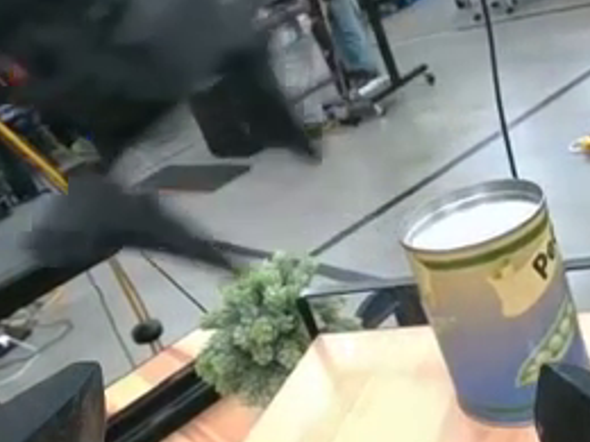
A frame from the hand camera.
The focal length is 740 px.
open gripper how much for the can at (x=477, y=239)?
(A) 6.1 cm
(B) 9.5 cm
A
How big is the can at (x=477, y=239) along its longest side?
(A) 19.4 cm
(B) 33.2 cm
(C) 6.6 cm
(D) 11.3 cm
D
